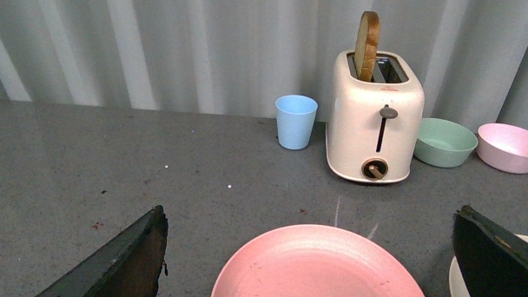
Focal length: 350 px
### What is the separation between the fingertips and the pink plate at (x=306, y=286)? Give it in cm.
33.1 centimetres in a straight line.

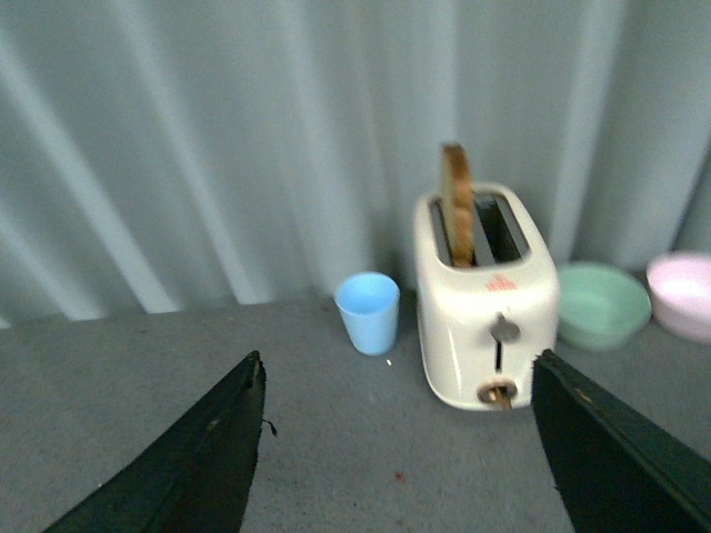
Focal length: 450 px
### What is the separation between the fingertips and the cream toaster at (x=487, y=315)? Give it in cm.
29.9 centimetres in a straight line.

